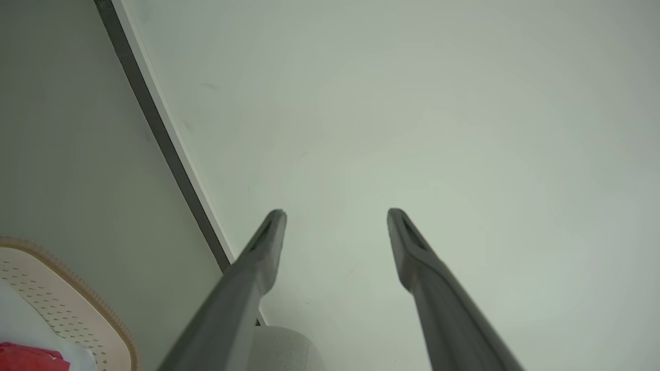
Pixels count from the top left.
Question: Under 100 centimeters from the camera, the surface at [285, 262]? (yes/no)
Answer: yes

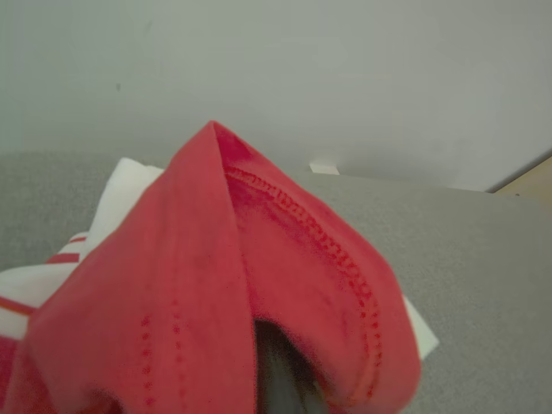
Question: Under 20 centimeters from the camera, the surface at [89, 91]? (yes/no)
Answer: no

